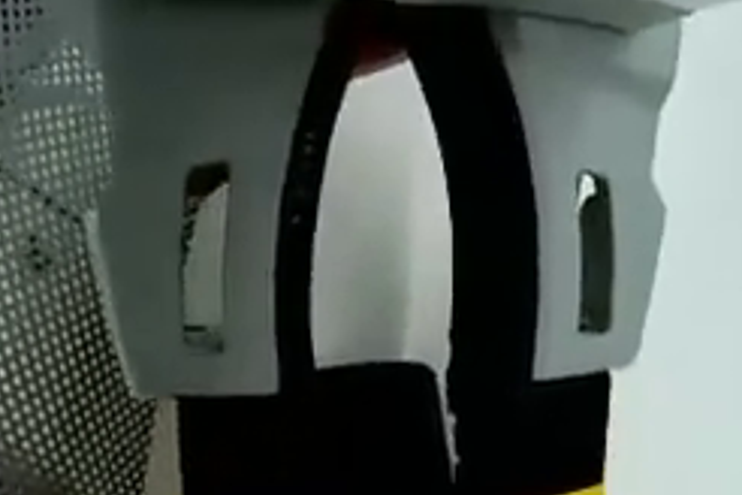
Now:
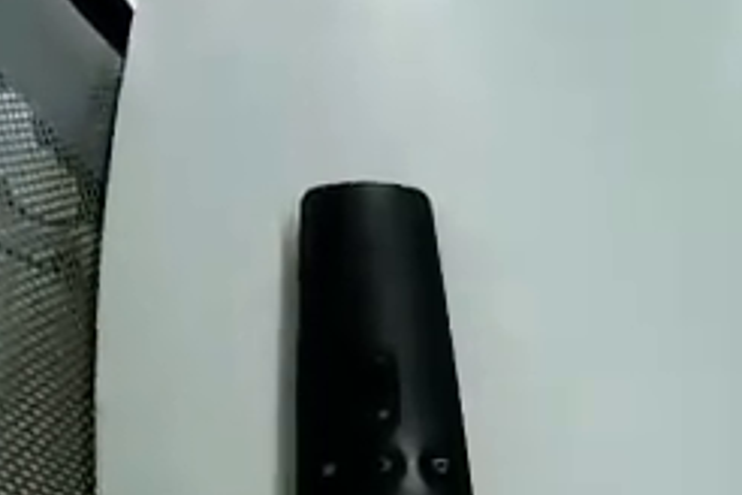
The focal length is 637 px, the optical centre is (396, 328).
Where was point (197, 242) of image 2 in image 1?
hidden
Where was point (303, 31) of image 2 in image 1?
hidden
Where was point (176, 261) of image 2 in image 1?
hidden
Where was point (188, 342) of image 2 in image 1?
out of view
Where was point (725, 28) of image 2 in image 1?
out of view
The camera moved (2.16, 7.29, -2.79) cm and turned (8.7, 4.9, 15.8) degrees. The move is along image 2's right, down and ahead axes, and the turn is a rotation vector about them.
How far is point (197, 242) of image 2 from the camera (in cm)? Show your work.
Match in image 1: hidden, so can't triangulate
Estimated depth ≈ 18.0 cm
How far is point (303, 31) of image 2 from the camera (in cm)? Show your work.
Match in image 1: hidden, so can't triangulate
Estimated depth ≈ 24.8 cm
